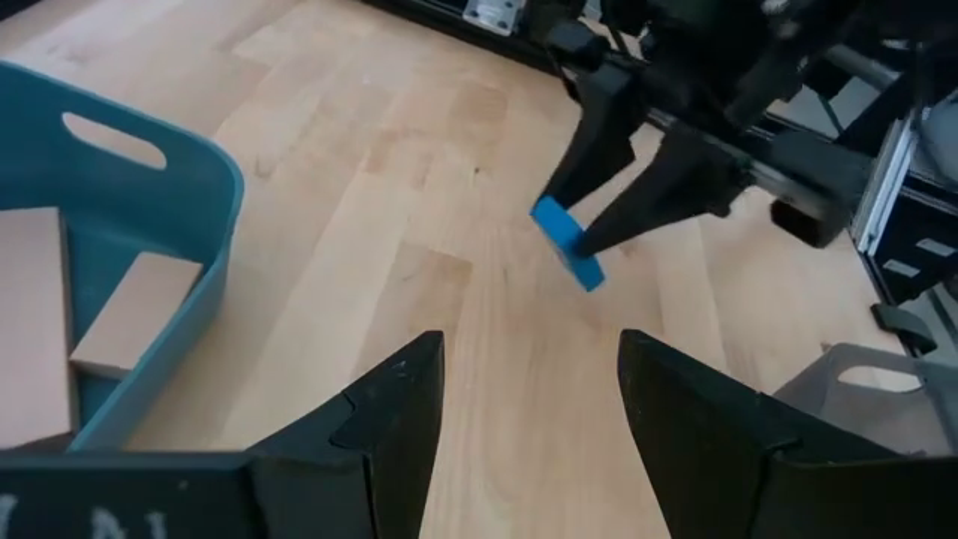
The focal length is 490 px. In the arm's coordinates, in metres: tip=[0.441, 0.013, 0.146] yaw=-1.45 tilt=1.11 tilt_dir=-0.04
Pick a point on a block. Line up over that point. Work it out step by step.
Block: pixel (144, 301)
Spot straight below the gripper: (406, 531)
Error right in the image ~ -0.136 m
Error up in the image ~ 0.083 m
Image right, in the arm's axes = (cos(yaw), sin(yaw)) = (cos(-1.45), sin(-1.45)) = (0.121, -0.993)
Image up, in the arm's axes = (-sin(yaw), cos(yaw)) = (0.993, 0.121)
Move = error right * image right + error up * image up = -0.136 * (0.121, -0.993) + 0.083 * (0.993, 0.121) = (0.066, 0.145) m
New position = tip + move = (0.441, 0.013) + (0.066, 0.145) = (0.507, 0.158) m
Distance to move = sqrt(0.066**2 + 0.145**2) = 0.159 m
Lined up to begin with (within 0.02 m)? 0.159 >= 0.02, so no
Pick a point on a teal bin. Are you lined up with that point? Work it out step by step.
Teal bin: pixel (135, 207)
Spot straight below the gripper: (406, 531)
Error right in the image ~ -0.157 m
Error up in the image ~ 0.128 m
Image right, in the arm's axes = (cos(yaw), sin(yaw)) = (cos(-1.45), sin(-1.45)) = (0.121, -0.993)
Image up, in the arm's axes = (-sin(yaw), cos(yaw)) = (0.993, 0.121)
Move = error right * image right + error up * image up = -0.157 * (0.121, -0.993) + 0.128 * (0.993, 0.121) = (0.108, 0.171) m
New position = tip + move = (0.441, 0.013) + (0.108, 0.171) = (0.549, 0.184) m
Distance to move = sqrt(0.108**2 + 0.171**2) = 0.202 m
Lined up (within 0.02 m)? 0.202 >= 0.02, so no
